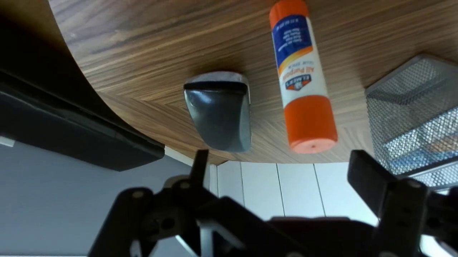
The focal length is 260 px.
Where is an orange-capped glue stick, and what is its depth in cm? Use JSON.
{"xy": [302, 71], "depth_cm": 16.2}
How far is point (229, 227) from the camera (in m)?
0.083
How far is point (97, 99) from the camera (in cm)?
156.6
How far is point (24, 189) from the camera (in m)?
1.559
